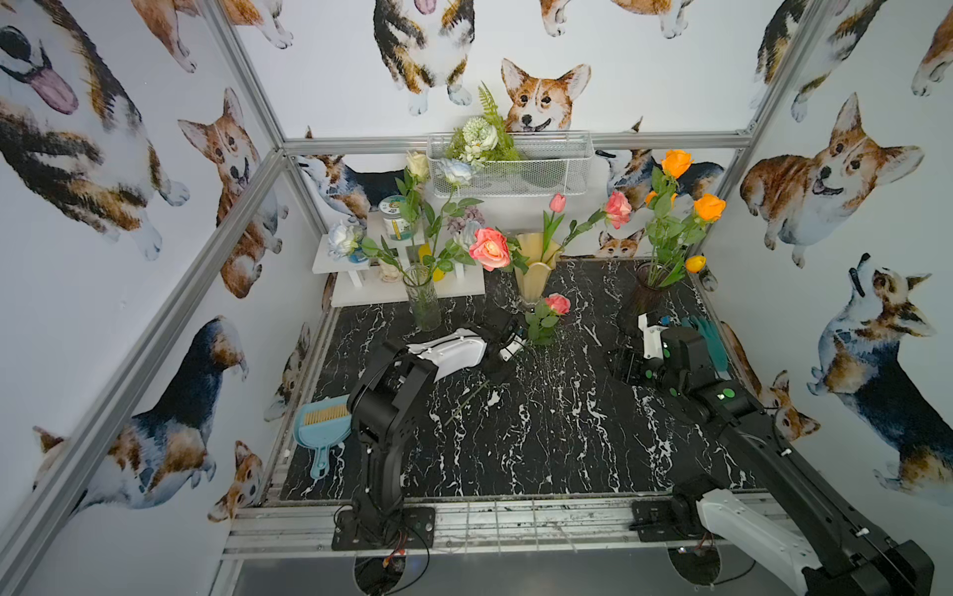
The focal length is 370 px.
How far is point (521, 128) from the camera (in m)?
0.944
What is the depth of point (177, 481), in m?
0.630
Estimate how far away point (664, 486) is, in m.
0.802
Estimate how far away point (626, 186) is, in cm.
108.2
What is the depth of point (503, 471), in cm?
82.7
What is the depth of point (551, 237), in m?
0.973
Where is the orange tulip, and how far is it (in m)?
(694, 264), 0.807 m
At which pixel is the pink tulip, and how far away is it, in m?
(557, 203), 0.905 m
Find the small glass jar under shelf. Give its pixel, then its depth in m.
(386, 273), 1.174 m
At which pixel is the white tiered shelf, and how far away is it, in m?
(396, 262), 0.916 m
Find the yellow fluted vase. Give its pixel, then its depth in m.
(533, 284), 1.007 m
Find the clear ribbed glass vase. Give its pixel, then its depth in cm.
(427, 313), 101.1 cm
